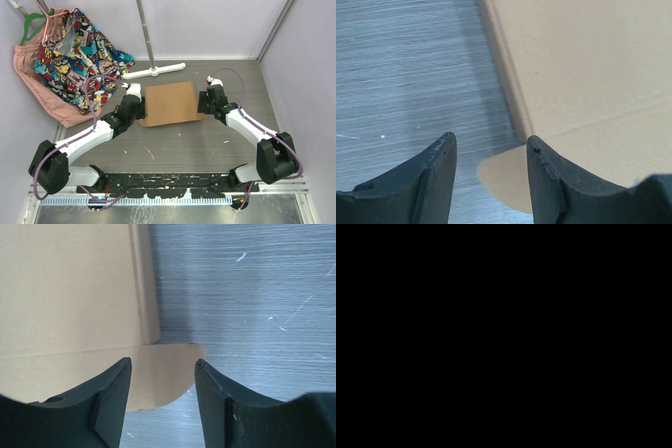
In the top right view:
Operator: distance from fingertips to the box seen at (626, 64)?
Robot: About 14.2 cm.
